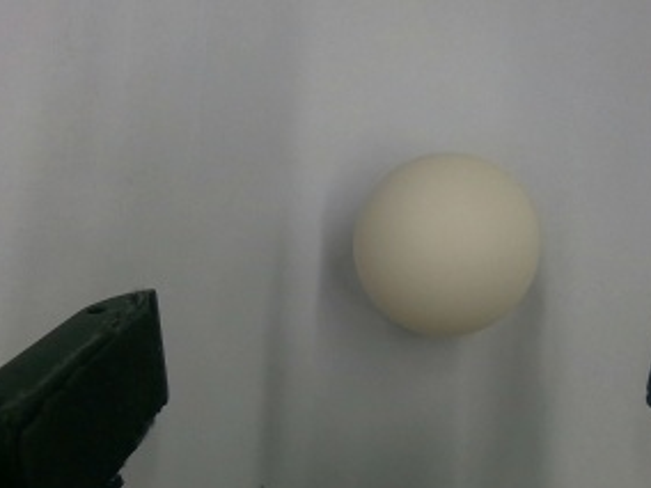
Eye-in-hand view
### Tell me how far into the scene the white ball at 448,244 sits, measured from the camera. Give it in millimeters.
~97 mm

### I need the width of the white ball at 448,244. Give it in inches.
~1.5 in

